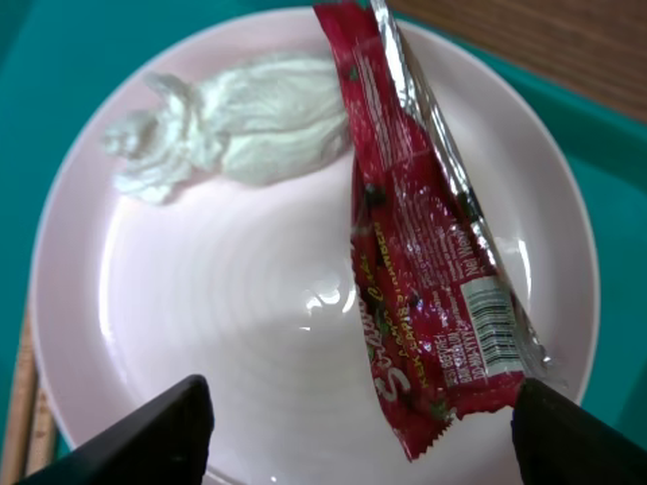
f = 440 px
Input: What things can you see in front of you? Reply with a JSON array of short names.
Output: ["plate", "wrapper", "crumpled white tissue-like item", "teal tray or mat", "wooden sticks", "wooden surface"]
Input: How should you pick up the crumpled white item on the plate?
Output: Pinch it gently from above with light force, since it looks soft and could tear.
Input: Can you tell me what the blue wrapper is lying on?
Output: The wrapper is red, and it's on a plate.
Input: What's the spatial distance between the plate near <204, 352> and the red wrapper near <411, 297>? (Unit: inches) Just the number.
Output: 3.2
